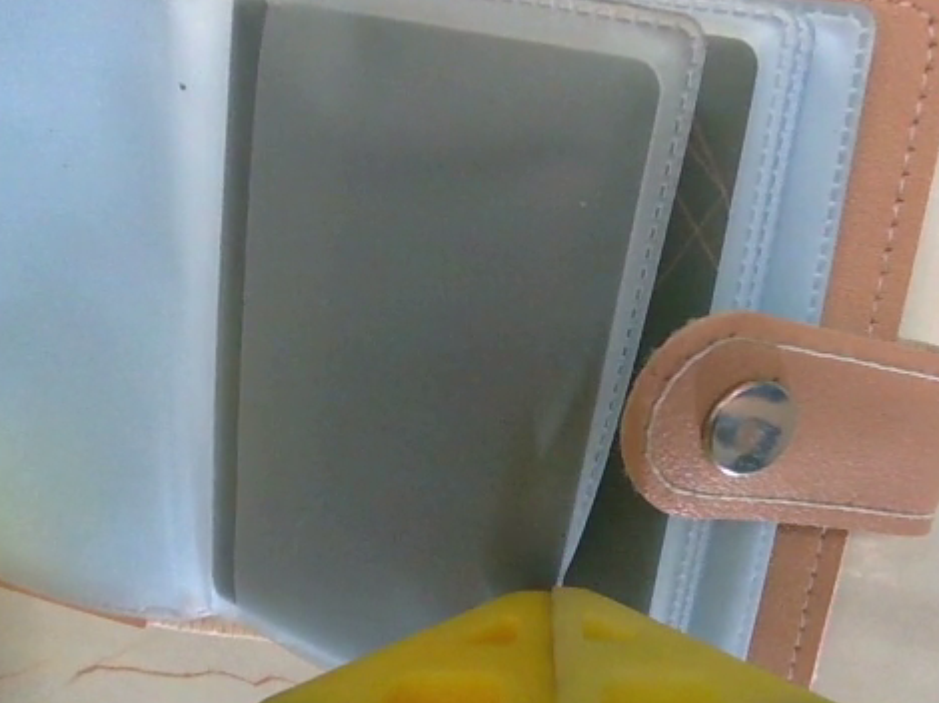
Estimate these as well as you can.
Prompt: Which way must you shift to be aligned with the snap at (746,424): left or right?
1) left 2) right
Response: 2

